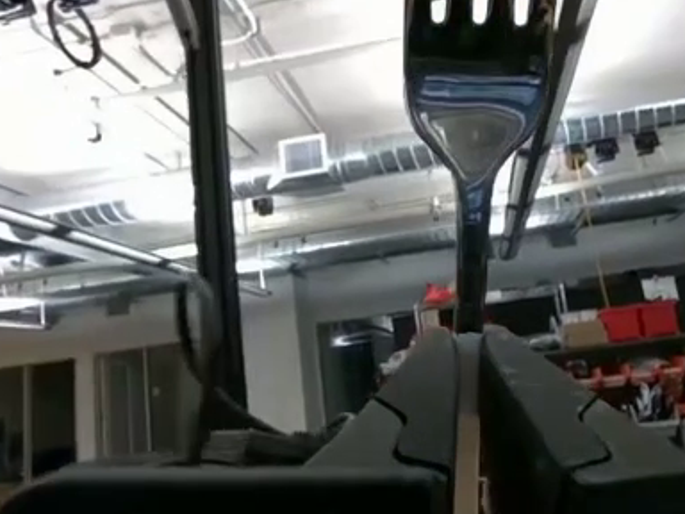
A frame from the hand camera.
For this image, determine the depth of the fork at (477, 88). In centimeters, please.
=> Estimated at 11 cm.
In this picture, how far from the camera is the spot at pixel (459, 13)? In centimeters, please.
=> About 10 cm from the camera.
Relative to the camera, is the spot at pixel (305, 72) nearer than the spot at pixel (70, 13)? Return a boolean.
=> false
